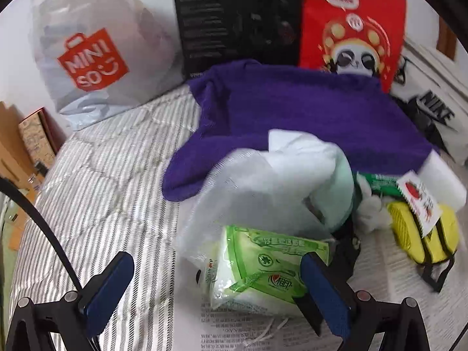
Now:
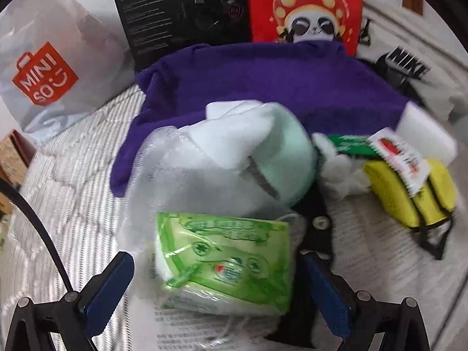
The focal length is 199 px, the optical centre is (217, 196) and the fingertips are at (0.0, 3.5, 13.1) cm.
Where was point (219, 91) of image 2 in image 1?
[268, 112]
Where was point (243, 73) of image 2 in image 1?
[290, 98]
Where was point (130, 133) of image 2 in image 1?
[190, 142]
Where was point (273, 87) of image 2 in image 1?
[317, 117]
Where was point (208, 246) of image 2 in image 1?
[270, 258]
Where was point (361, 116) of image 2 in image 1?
[391, 159]
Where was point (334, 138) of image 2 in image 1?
[368, 176]
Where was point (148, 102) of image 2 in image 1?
[206, 113]
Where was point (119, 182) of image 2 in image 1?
[172, 187]
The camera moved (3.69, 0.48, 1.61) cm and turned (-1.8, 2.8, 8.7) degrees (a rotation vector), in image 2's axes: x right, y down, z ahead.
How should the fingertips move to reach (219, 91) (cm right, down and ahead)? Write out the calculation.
In image 1: (268, 112)
Lens distortion: too large to triangulate
Estimated depth ≈ 22.8 cm
Right of the camera ≈ 0.2 cm
Down from the camera ≈ -13.4 cm
From the fingertips = (right, down, depth) − fingertips = (0.2, -13.4, 22.8) − (0.0, 3.5, 13.1) = (0.2, -16.9, 9.7) cm
Between the fingers? no
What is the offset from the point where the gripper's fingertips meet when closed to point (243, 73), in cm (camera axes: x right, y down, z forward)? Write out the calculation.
In image 1: (290, 98)
Lens distortion: too large to triangulate
Estimated depth ≈ 25.2 cm
Right of the camera ≈ 3.7 cm
Down from the camera ≈ -18.1 cm
From the fingertips = (right, down, depth) − fingertips = (3.7, -18.1, 25.2) − (0.0, 3.5, 13.1) = (3.7, -21.6, 12.1) cm
Between the fingers? no
